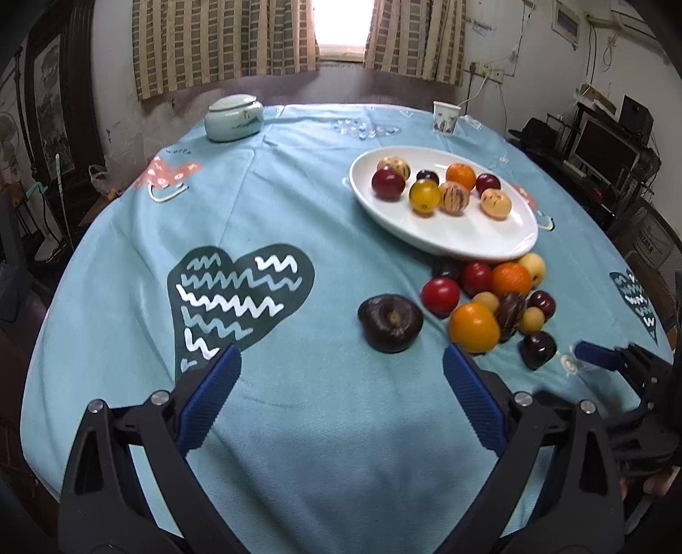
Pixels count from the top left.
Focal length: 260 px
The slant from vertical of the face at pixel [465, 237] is 90 deg.
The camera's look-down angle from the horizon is 49 deg.
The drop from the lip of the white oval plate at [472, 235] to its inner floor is 1 inch.
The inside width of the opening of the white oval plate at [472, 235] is 10 inches.
